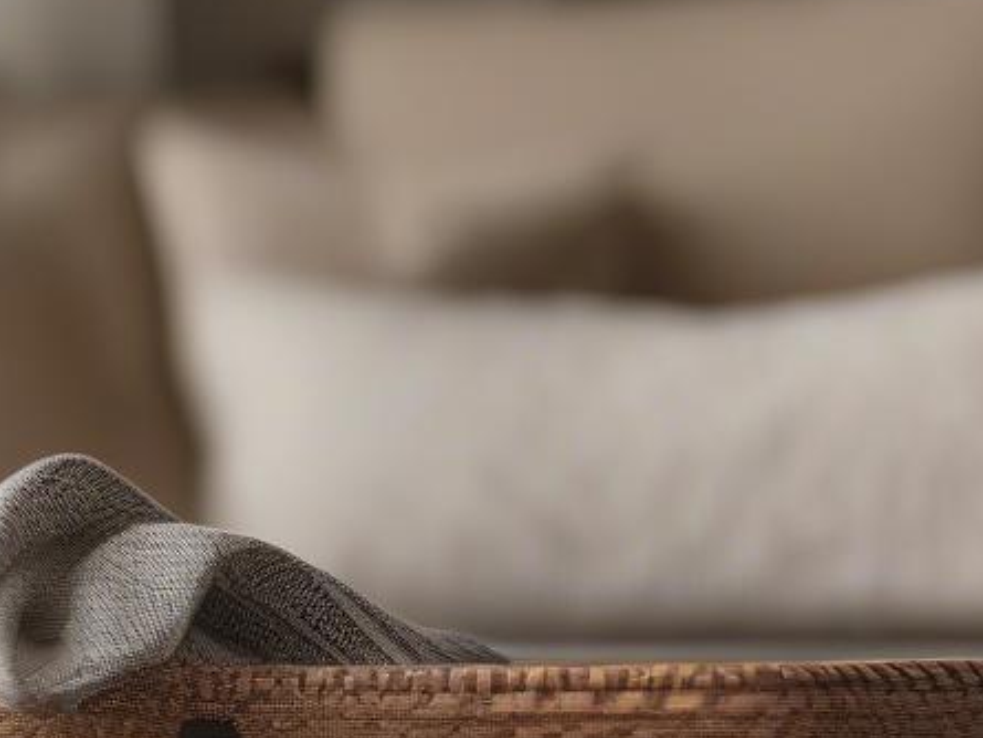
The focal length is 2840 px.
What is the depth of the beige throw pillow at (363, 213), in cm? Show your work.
Endpoints: (142, 189), (652, 226)
Physical size ≈ 34.6 cm
Size in the image = √((652 - 142)² + (226 - 189)²) = 511 px
Distance from the camera = focal length × physical size / size in the image = 2840 × 34.6 / 511 = 192.3 cm
